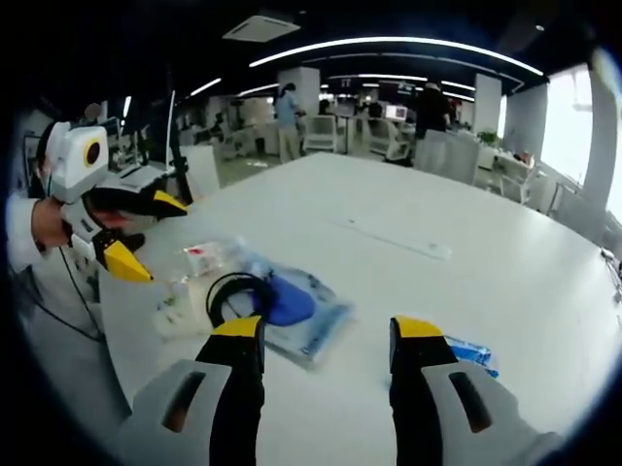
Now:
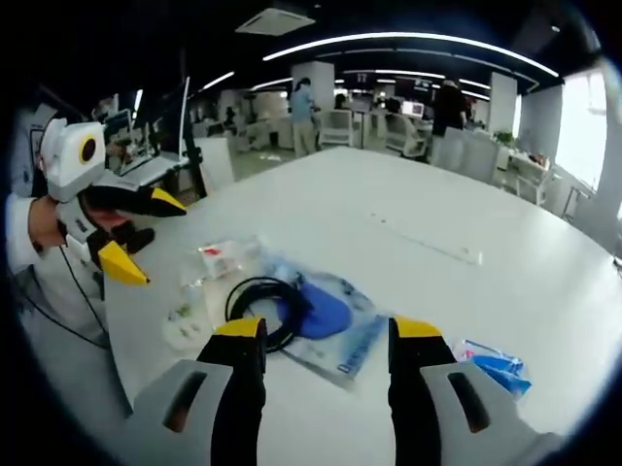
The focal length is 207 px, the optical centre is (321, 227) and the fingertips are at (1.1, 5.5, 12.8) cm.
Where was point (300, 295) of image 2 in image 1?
[269, 287]
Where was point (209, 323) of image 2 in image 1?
[191, 310]
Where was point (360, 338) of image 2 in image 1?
[321, 324]
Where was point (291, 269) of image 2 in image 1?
[263, 265]
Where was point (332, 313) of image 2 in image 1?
[298, 303]
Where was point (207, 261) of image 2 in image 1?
[191, 260]
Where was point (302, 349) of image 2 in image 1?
[269, 334]
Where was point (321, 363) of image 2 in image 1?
[285, 346]
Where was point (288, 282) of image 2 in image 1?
[260, 277]
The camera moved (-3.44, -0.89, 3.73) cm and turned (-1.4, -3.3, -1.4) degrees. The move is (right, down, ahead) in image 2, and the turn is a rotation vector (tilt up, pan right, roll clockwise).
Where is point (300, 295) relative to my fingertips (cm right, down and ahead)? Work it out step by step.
Match in image 1: (269, 287)
Lens distortion: too large to triangulate
Estimated depth ≈ 26.3 cm
Right of the camera ≈ -2.9 cm
Down from the camera ≈ 9.1 cm
From the fingertips = (right, down, depth) − fingertips = (-2.9, 9.1, 26.3) − (1.1, 5.5, 12.8) = (-4.0, 3.6, 13.5) cm
Between the fingers? no
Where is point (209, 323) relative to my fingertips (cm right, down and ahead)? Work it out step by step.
Match in image 1: (191, 310)
Lens distortion: noticeable, but triangulation still works here
With the camera's turn undone = (191, 310) rotated by (1.4, 3.3, 1.4) degrees = (206, 299)
Parallax in y = 299 − 323 = -24 px
Pixels from centre = 299 − 227 = 72 px
Depth = (focal length × move down − pixels from centre × move ahead) ÷ parallax = (207 × (-0.89) − 72 × 3.73) ÷ (-24) = (-184.23 − 268.56) ÷ (-24) = -452.79 ÷ (-24) = 18.9 cm
Right of the camera ≈ -12.7 cm
Down from the camera ≈ 11.0 cm
From the fingertips = (right, down, depth) − fingertips = (-12.7, 11.0, 18.9) − (1.1, 5.5, 12.8) = (-13.8, 5.5, 6.1) cm
Between the fingers? no
